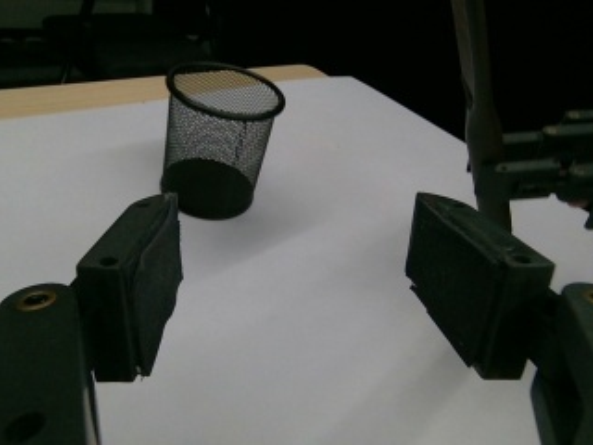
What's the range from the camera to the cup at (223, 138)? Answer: 285 mm
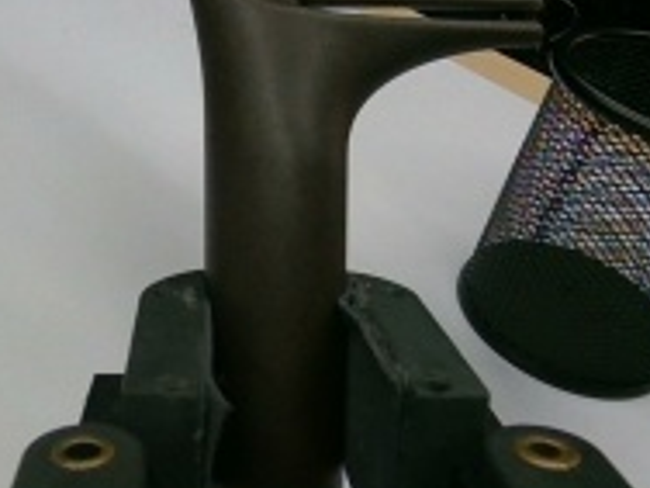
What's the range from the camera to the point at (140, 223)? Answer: 293 mm
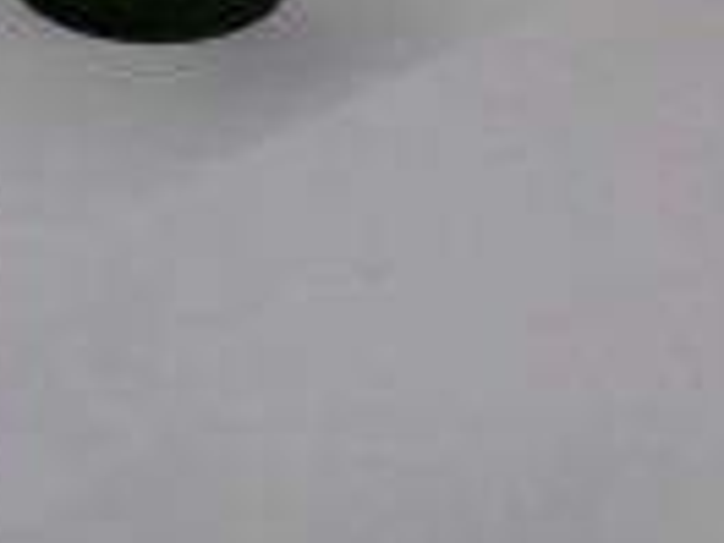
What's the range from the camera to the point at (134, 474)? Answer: 221 mm
